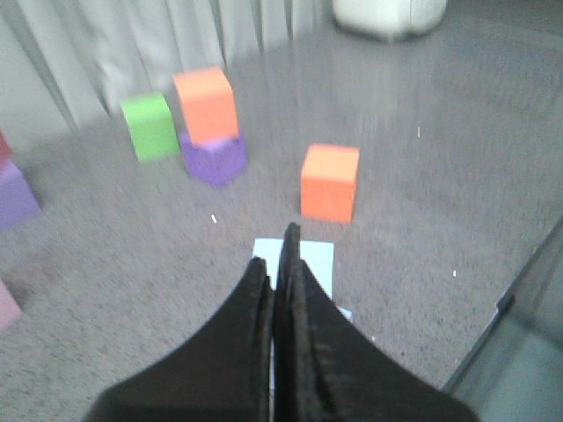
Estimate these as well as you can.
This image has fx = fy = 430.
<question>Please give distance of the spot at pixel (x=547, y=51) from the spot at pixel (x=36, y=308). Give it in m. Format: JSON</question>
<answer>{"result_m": 0.960}</answer>
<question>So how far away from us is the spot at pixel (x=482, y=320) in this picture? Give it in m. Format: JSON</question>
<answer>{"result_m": 0.397}</answer>
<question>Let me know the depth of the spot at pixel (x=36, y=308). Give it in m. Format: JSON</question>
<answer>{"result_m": 0.430}</answer>
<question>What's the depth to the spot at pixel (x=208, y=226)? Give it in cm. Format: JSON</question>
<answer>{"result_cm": 51.0}</answer>
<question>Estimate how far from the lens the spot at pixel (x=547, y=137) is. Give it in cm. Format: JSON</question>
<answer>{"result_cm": 62.8}</answer>
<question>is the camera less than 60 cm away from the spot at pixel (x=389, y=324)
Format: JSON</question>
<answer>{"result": true}</answer>
